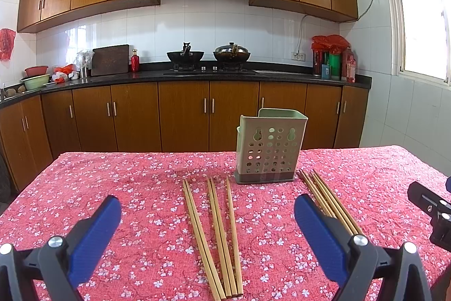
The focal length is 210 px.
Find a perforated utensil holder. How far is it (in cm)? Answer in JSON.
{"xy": [269, 139], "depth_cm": 38.3}
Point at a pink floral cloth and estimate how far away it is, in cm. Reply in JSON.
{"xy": [148, 291], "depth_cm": 18.9}
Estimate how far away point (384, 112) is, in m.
1.373
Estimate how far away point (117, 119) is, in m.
1.536
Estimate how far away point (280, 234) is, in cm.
28.0
